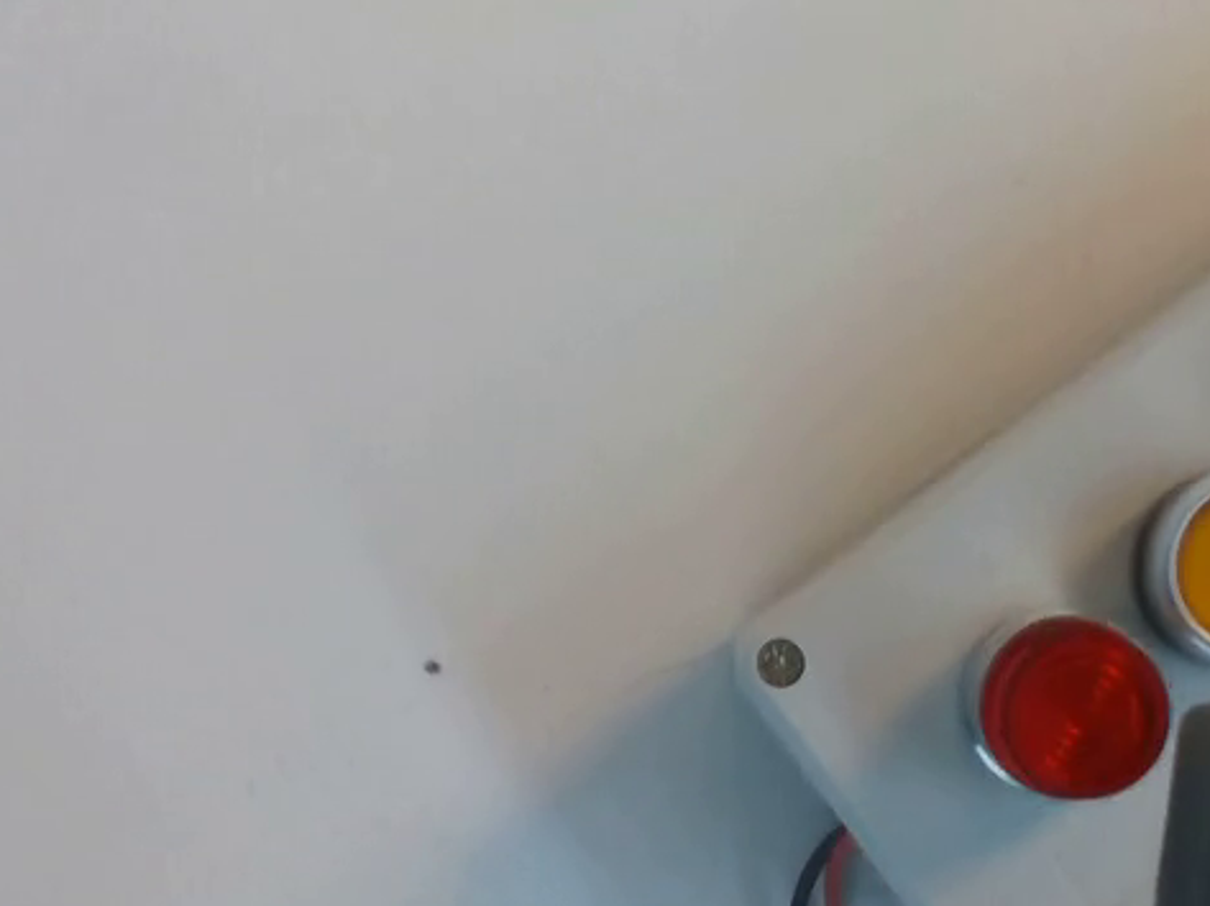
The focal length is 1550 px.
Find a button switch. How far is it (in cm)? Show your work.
Location: (1075, 705)
Edge pixels: (963, 707), (1170, 707)
Size in the image = 1170 − 963 = 207 px
Actual size ≈ 2.9 cm
Distance = focal length × actual size ÷ size in the image = 1550 × 2.9 ÷ 207 = 21.7 cm
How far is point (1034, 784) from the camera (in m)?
0.216
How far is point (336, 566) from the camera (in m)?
0.310
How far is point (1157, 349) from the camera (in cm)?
23.6
